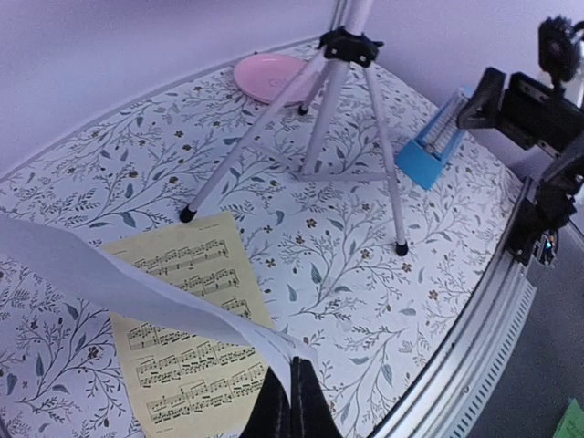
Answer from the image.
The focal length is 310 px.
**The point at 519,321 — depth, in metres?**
0.440

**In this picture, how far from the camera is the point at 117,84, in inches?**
20.9

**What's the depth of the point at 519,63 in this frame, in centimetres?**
54.2

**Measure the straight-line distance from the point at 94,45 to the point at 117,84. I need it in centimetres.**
10.8

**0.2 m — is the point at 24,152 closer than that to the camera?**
No

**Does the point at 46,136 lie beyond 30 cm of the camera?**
Yes

